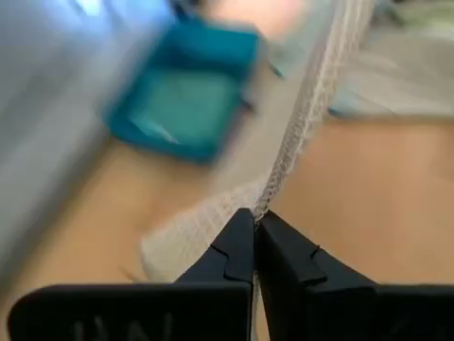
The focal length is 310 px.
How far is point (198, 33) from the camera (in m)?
0.557
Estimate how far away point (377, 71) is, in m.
0.517
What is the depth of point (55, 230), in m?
0.424
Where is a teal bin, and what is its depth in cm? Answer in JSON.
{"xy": [171, 115], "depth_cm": 49.1}
